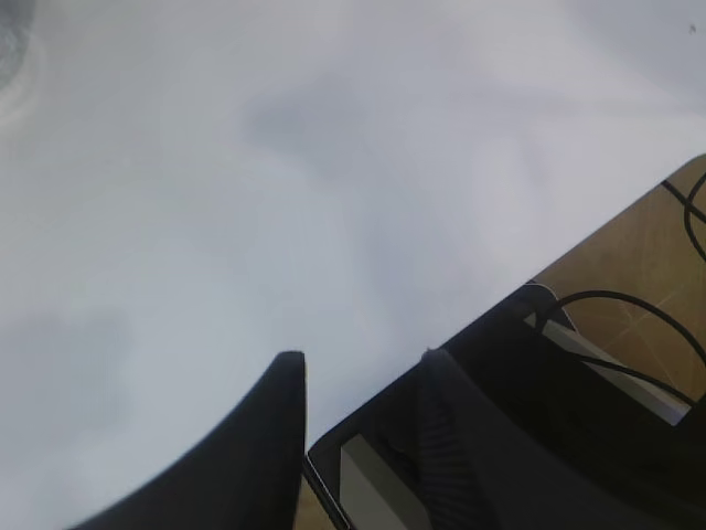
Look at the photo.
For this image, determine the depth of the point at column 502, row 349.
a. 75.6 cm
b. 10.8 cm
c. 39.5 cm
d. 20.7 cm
a
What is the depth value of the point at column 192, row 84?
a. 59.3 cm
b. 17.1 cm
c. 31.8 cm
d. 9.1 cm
c
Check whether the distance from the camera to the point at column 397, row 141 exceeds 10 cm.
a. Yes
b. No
a
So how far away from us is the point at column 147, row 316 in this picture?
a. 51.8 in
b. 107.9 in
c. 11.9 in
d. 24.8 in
c
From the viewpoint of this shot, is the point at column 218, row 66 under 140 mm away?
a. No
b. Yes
a
